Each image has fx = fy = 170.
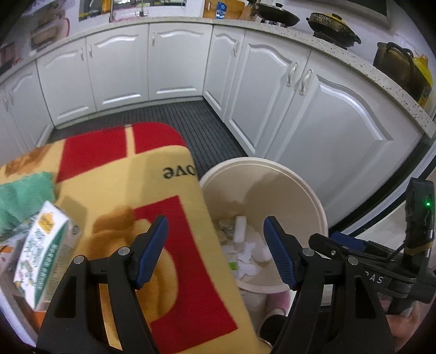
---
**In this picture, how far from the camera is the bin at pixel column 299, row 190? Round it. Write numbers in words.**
Thirty-three centimetres.

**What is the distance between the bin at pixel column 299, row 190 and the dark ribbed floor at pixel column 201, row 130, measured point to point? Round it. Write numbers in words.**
Eighty-eight centimetres.

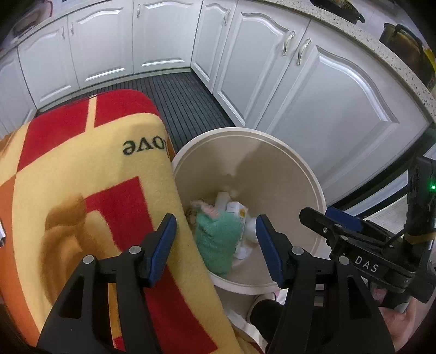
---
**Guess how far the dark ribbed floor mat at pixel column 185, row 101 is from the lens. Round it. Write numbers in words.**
Ninety-seven centimetres.

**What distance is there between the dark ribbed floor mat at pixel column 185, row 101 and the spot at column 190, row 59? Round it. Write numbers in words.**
Forty-seven centimetres.

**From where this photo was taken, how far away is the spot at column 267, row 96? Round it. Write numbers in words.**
Fifty-eight centimetres.

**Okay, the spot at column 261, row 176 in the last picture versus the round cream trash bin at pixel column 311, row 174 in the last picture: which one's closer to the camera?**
The round cream trash bin at pixel column 311, row 174 in the last picture.

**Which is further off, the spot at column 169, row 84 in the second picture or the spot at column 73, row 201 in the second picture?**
The spot at column 169, row 84 in the second picture.

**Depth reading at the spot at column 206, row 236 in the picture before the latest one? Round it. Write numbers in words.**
Seventeen centimetres.

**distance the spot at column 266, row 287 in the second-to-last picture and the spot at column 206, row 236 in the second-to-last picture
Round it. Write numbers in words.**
Twelve centimetres.

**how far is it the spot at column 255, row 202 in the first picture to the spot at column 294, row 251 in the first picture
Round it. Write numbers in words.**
Thirty-six centimetres.

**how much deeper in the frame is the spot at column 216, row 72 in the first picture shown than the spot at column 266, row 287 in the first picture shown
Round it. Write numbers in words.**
Eighty-two centimetres.

